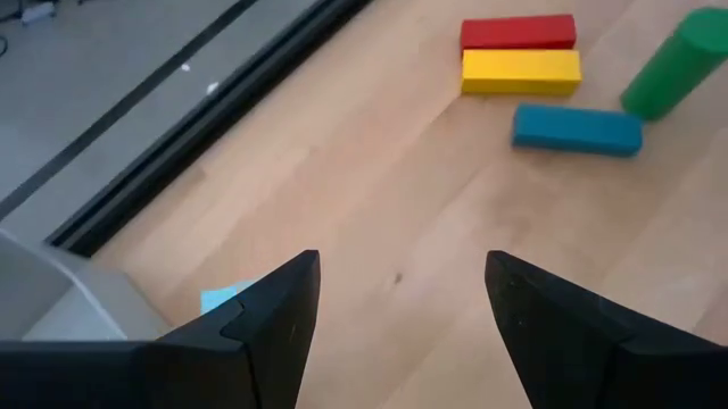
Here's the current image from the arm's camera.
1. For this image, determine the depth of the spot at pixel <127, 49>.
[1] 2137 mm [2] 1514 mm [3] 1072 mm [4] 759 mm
2
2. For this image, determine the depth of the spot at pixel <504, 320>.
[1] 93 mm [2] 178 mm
1
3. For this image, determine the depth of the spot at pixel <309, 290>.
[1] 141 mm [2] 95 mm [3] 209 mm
2
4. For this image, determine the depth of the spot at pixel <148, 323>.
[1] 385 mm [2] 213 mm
2
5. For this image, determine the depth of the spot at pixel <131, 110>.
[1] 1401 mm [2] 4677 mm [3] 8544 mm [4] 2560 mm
1
